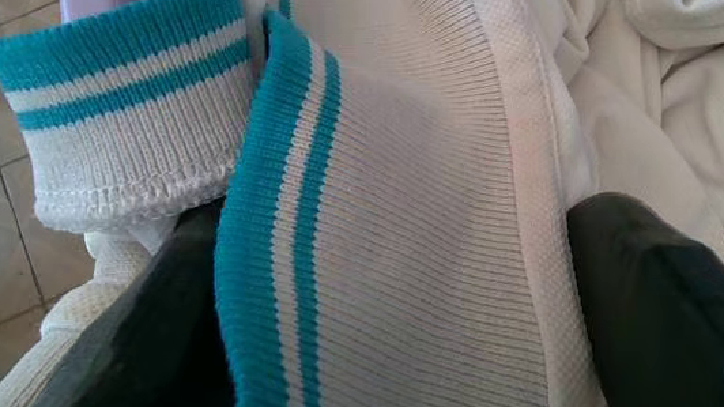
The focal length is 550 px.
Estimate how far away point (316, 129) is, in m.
0.070
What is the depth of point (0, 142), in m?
0.768
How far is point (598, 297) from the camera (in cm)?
8.0
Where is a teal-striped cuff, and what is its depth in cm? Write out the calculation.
Location: (129, 97)
Endpoints: (27, 144), (253, 77)
Span in pixels = sqrt((253 - 27)^2 + (144 - 77)^2) = 236 px
Physical span ≈ 2.9 cm
Distance from the camera = focal length * physical span / span in pixels = 550 * 2.9 / 236 = 6.8 cm
